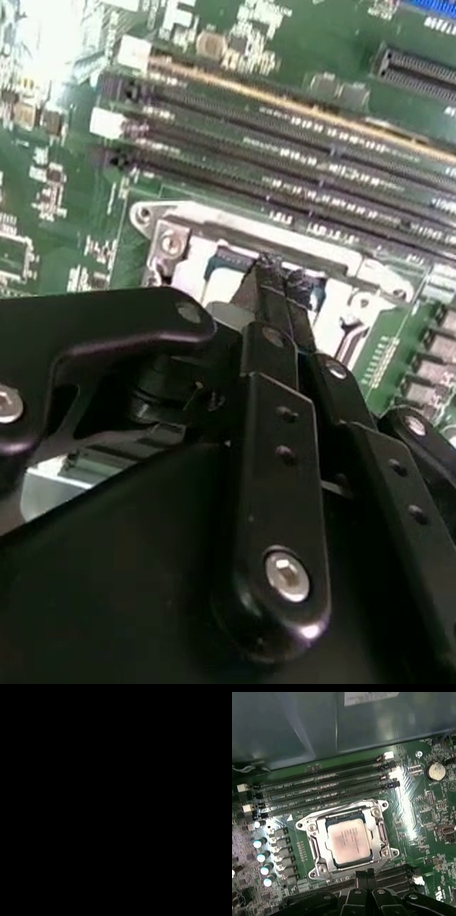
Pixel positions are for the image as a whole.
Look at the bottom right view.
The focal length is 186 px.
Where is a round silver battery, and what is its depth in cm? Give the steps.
Pixel: (435, 771)
Opposite edges: (427, 766), (443, 778)
Size in pixels = sqrt((443 - 427)^2 + (778 - 766)^2) = 20 px
True size ≈ 2.2 cm
Depth = focal length * true size / size in pixels = 186 * 2.2 / 20 = 20.5 cm
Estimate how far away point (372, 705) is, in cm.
10.7
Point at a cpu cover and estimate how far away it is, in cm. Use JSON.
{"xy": [381, 831], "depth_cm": 20.1}
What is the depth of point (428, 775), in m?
0.206
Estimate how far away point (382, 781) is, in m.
0.202
